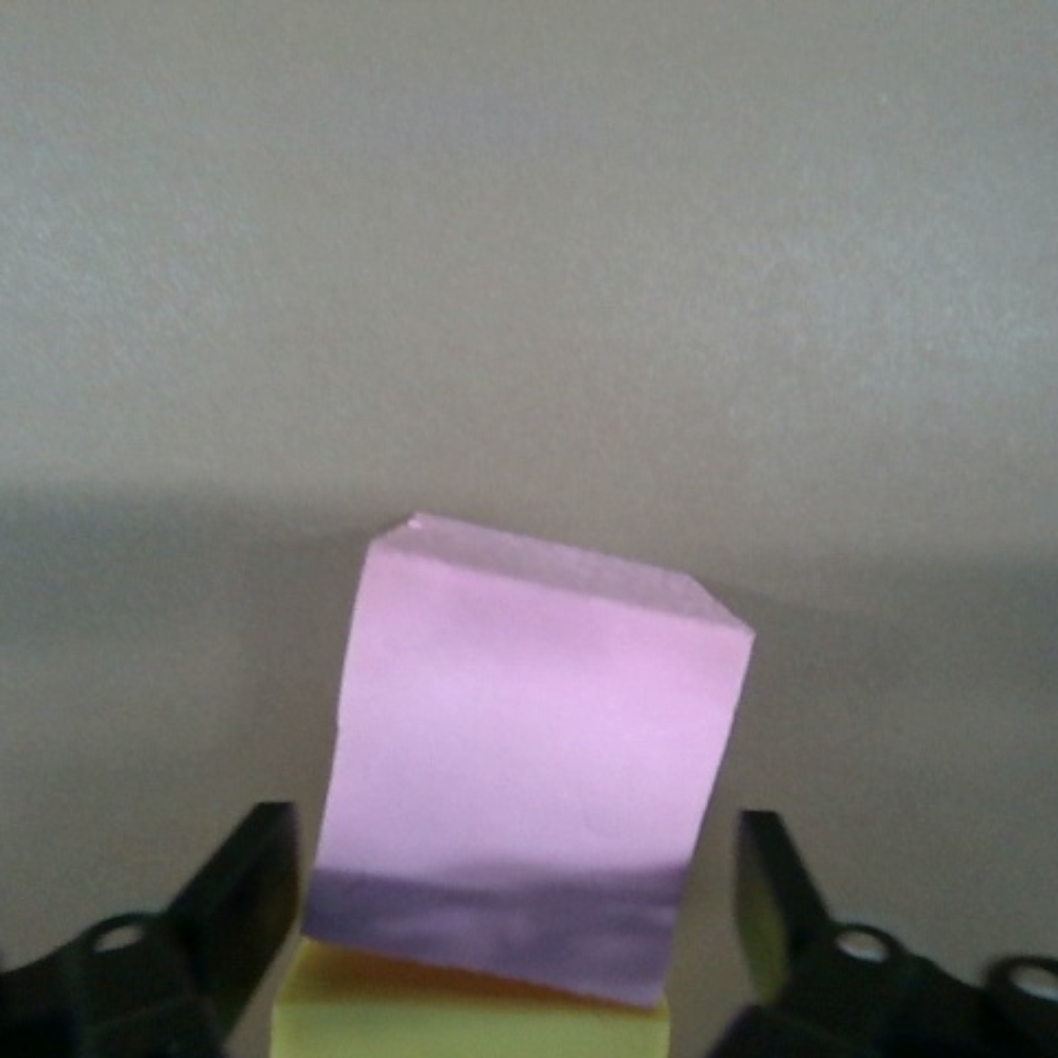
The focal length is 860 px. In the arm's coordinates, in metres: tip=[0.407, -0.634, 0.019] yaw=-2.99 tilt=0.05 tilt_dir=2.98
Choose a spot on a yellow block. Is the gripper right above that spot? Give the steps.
Yellow block: at (479, 1019)
Where the gripper would land: (517, 861)
Error right in the image ≈ -0.005 m
Error up in the image ≈ -0.009 m
Image right, in the arm's axes = (cos(yaw), sin(yaw)) = (cos(-2.99), sin(-2.99)) = (-0.989, -0.151)
Image up, in the arm's axes = (-sin(yaw), cos(yaw)) = (0.151, -0.989)
Move = error right × image right + error up × image up = -0.005 × (-0.989, -0.151) + (-0.009) × (0.151, -0.989) = (0.004, 0.010) m
New position = tip + move = (0.407, -0.634) + (0.004, 0.010) = (0.411, -0.624) m
Length of the move = √(0.004² + 0.010²) = 0.011 m
Lined up (within 0.02 m)? 0.011 < 0.02, so yes
